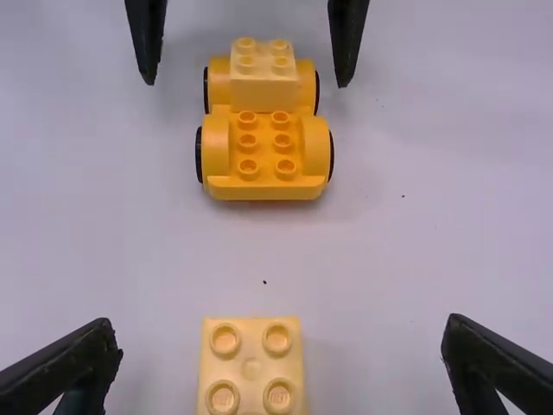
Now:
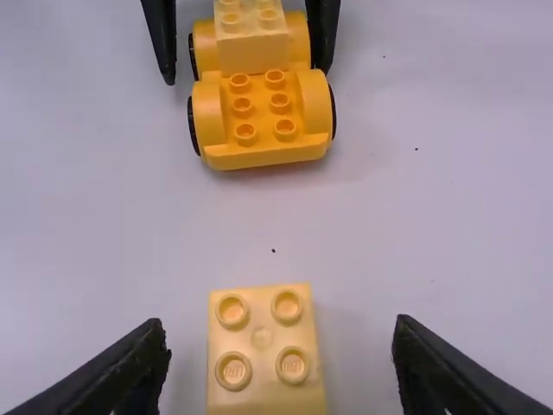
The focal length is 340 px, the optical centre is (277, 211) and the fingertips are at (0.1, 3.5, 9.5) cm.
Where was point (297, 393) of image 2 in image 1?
out of view
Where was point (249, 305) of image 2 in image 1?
[242, 335]
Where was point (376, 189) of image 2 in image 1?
[366, 231]
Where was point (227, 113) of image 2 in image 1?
[233, 147]
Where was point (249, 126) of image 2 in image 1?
[252, 162]
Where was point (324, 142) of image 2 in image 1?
[320, 184]
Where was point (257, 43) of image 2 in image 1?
[268, 86]
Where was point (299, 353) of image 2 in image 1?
[286, 385]
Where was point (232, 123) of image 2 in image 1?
[237, 157]
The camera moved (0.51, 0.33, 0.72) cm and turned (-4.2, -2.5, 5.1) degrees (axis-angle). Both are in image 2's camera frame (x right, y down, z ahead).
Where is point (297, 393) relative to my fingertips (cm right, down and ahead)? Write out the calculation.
Match in image 1: out of view, so can't triangulate
Depth by eye ≈ 8.9 cm
Right of the camera = (x - centre x) · depth / focal length = (297 - 277) · 8.9 / 340 = 0.5 cm
Down from the camera = (y - centre y) · depth / focal length = (393 - 211) · 8.9 / 340 = 4.8 cm
From the fingertips = (right, down, depth) - fingertips = (0.5, 4.8, 8.9) - (0.1, 3.5, 9.5) = (0.4, 1.3, -0.6) cm
Would closing now pinch that exact spot? yes
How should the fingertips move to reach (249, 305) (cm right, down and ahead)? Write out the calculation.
Match in image 1: (242, 335)
Lens distortion: small
Corrected for the turn = (242, 335) rotated by (4.2, 2.5, -5.1) degrees = (267, 309)
Disparity in x = 267 - 249 = 18 px
Pixels from centre = 267 - 277 = -10 px
Depth = (focal length · move right - pixels from centre · move ahead) / disparity = (340 · 0.51 - (-10) · 0.72) / 18 = (173.4 - (-7.2)) / 18 = 180.6 / 18 = 10.0 cm
Right of the camera = (x - centre x) · depth / focal length = (249 - 277) · 10.0 / 340 = -0.8 cm
Down from the camera = (y - centre y) · depth / focal length = (305 - 211) · 10.0 / 340 = 2.8 cm
From the fingertips = (right, down, depth) - fingertips = (-0.8, 2.8, 10.0) - (0.1, 3.5, 9.5) = (-0.9, -0.7, 0.5) cm
Would closing now pinch that exact spot? maybe
